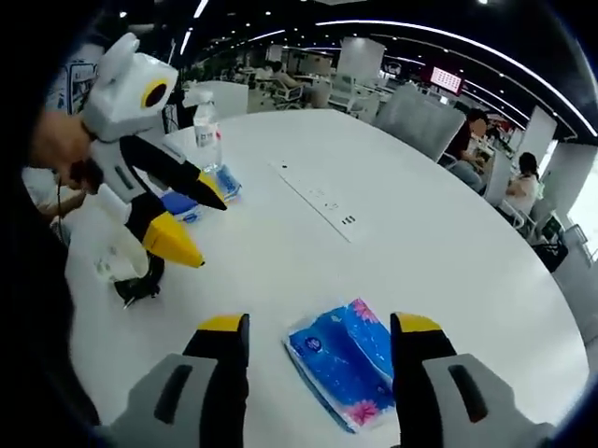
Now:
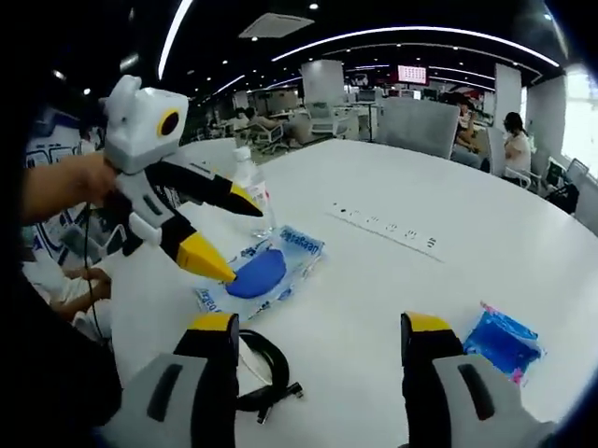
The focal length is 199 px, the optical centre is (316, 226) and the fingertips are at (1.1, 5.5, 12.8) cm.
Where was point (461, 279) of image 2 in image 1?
[357, 267]
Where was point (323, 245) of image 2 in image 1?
[240, 187]
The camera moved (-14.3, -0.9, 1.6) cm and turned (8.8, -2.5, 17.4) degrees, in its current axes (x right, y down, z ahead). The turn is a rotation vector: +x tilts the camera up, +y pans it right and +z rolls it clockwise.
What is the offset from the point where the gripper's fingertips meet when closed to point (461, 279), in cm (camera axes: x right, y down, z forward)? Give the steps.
Match in image 1: (357, 267)
Lens distortion: too large to triangulate
Depth by eye ≈ 25.4 cm
Right of the camera ≈ 23.7 cm
Down from the camera ≈ 8.7 cm
From the fingertips = (right, down, depth) − fingertips = (23.7, 8.7, 25.4) − (1.1, 5.5, 12.8) = (22.6, 3.2, 12.6) cm
Between the fingers? no
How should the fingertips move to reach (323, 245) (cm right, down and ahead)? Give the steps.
Match in image 1: (240, 187)
Lens distortion: too large to triangulate
Depth by eye ≈ 32.9 cm
Right of the camera = (x − centre x) × depth ÷ focal length = (323 − 316) × 32.9 ÷ 199 = 1.2 cm
Down from the camera = (y − centre y) × depth ÷ focal length = (245 − 226) × 32.9 ÷ 199 = 3.1 cm
From the fingertips = (right, down, depth) − fingertips = (1.2, 3.1, 32.9) − (1.1, 5.5, 12.8) = (0.1, -2.4, 20.1) cm
Between the fingers? no
